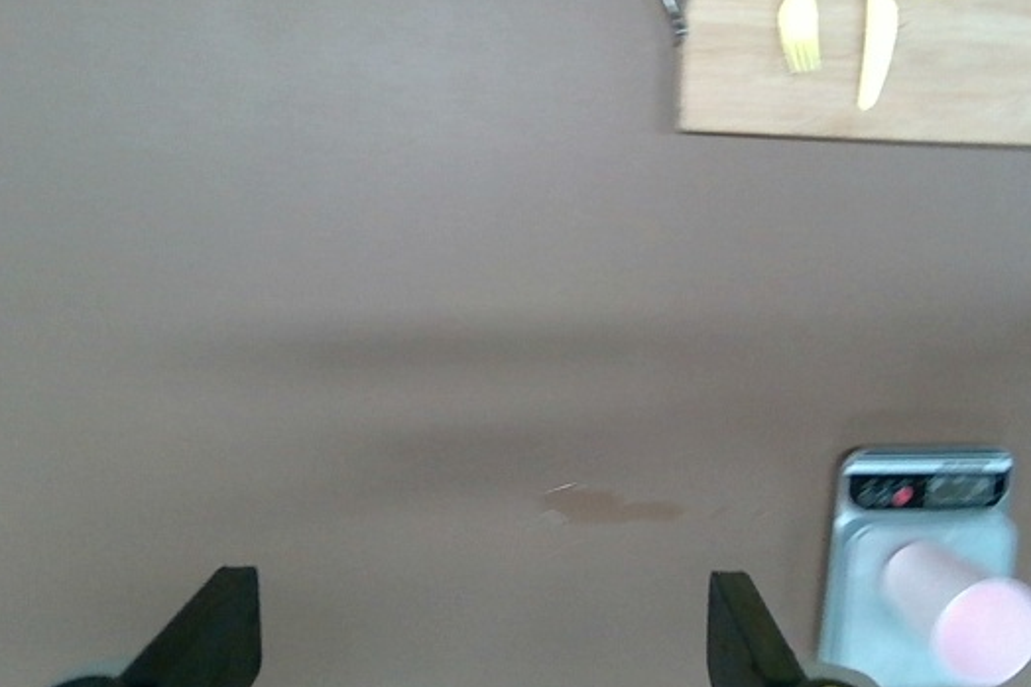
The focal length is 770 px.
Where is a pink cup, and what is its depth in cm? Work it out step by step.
Location: (982, 624)
Endpoints: (929, 641), (993, 577)
Span in pixels = sqrt((993 - 929)**2 + (641 - 577)**2) = 91 px
Actual span ~ 6.3 cm
Distance = focal length * actual span / span in pixels = 770 * 6.3 / 91 = 53.3 cm
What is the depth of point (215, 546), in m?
0.55
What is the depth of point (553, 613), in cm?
59.6
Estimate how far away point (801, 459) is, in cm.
60.5
